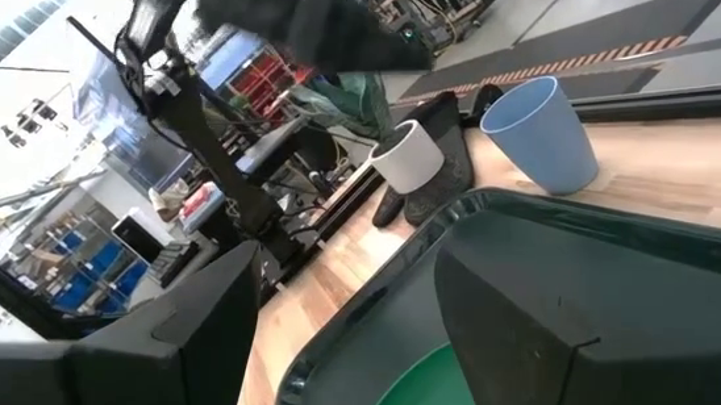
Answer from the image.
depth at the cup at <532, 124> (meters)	0.399
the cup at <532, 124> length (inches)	4.9
